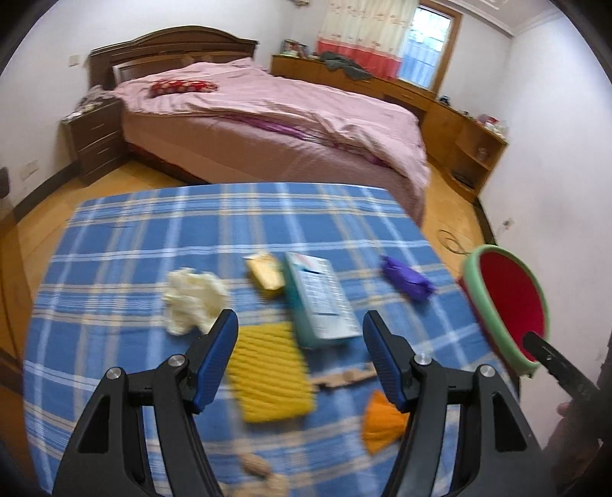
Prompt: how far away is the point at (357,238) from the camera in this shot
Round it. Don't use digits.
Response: thirty-one centimetres

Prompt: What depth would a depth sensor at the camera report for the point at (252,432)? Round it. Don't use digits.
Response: fourteen centimetres

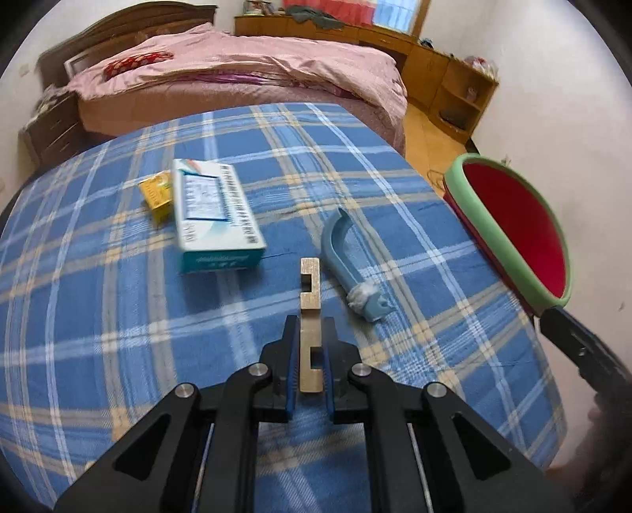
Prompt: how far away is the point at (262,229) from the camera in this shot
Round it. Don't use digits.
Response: seventeen centimetres

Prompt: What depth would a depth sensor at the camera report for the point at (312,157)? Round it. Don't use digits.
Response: twenty-two centimetres

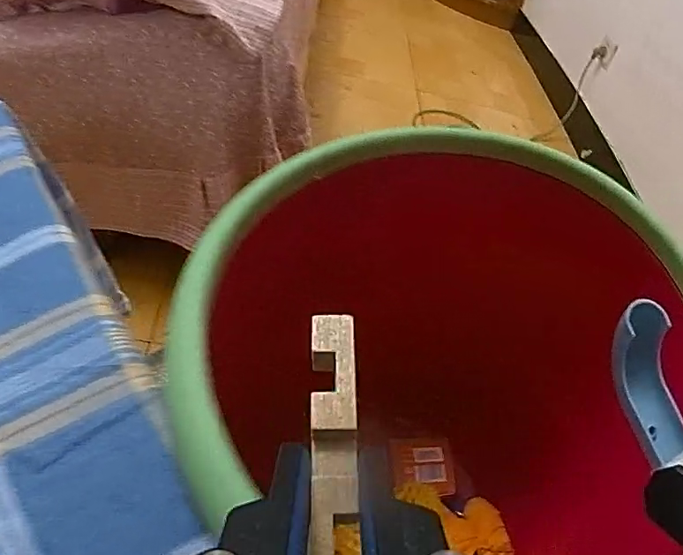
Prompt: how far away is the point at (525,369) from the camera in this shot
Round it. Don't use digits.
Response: thirty-three centimetres

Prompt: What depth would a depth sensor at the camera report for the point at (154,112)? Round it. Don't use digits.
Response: sixty-six centimetres

